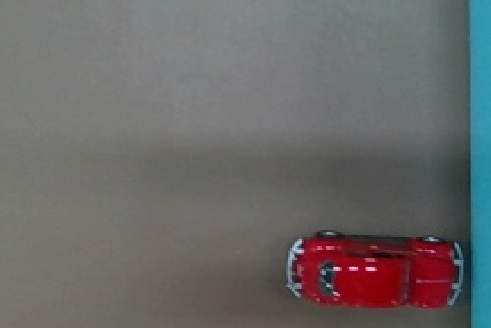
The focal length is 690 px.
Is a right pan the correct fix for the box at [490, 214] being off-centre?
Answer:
yes
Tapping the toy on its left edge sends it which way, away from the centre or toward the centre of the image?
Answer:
away from the centre
